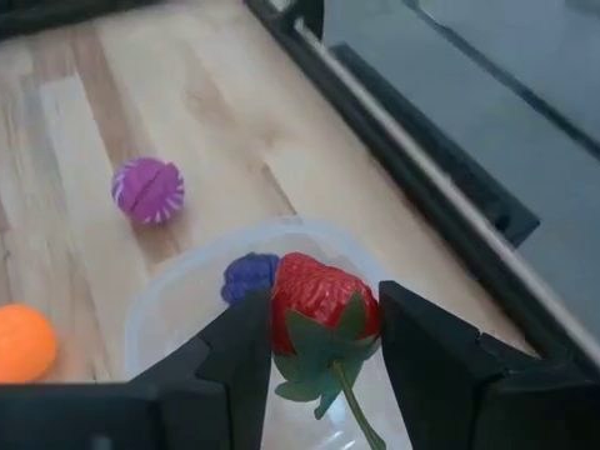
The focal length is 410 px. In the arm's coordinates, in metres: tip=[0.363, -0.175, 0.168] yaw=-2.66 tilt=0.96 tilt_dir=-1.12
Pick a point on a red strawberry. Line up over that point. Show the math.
Red strawberry: at (318, 304)
Going straight down, the gripper lands at: (326, 296)
Offset right in the picture ≈ -0.003 m
Offset up in the picture ≈ -0.006 m
Picture right, in the arm's axes = (cos(yaw), sin(yaw)) = (cos(-2.66), sin(-2.66)) = (-0.886, -0.463)
Picture up, in the arm's axes = (-sin(yaw), cos(yaw)) = (0.463, -0.886)
Move = offset right * picture right + offset up * picture up = -0.003 * (-0.886, -0.463) + (-0.006) * (0.463, -0.886) = (0.000, 0.007) m
Target = tip + move = (0.363, -0.175) + (0.000, 0.007) = (0.363, -0.168) m
Distance to move = sqrt(0.000^2 + 0.007^2) = 0.007 m
Lined up before the move (within 0.02 m)? 0.007 < 0.02, so yes
